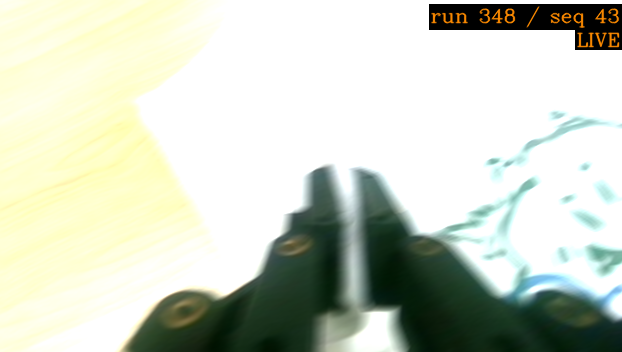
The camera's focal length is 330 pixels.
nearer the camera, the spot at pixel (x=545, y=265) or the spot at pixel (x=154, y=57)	the spot at pixel (x=545, y=265)
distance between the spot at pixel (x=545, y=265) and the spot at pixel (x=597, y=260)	1.8 cm
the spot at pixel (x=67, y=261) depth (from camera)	12.9 cm
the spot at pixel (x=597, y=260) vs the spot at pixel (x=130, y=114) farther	the spot at pixel (x=130, y=114)
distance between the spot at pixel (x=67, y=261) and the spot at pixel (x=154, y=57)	10.4 cm
